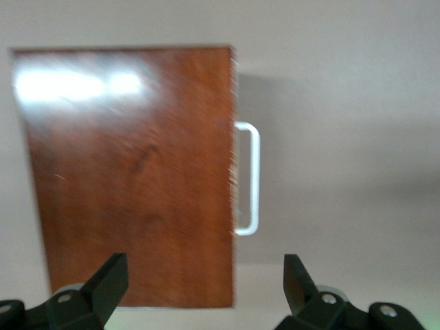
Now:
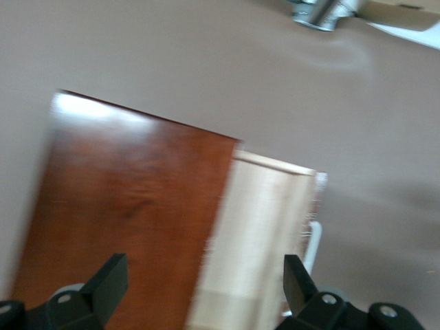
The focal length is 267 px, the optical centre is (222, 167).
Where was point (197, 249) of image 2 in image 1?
[220, 185]
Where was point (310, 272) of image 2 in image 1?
[345, 182]
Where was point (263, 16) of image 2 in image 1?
out of view
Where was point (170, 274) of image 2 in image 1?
[200, 218]
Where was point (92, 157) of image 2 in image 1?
[74, 117]
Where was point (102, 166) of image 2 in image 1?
[88, 125]
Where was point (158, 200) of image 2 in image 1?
[161, 144]
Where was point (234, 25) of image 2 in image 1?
out of view
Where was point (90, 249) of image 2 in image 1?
[109, 216]
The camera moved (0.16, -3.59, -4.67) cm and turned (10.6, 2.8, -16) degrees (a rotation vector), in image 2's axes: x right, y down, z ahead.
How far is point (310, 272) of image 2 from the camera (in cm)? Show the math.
Same point in image 1: (345, 182)
Lens distortion: small
Without the rotation = (345, 182) rotated by (-10.6, -2.8, 16) degrees = (318, 264)
Disparity in x = 318 - 310 = 8 px, too small to triangulate
Estimated depth: about 59.0 cm
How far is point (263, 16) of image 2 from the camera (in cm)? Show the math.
Same point in image 1: out of view, so can't triangulate
Estimated depth: about 58.2 cm
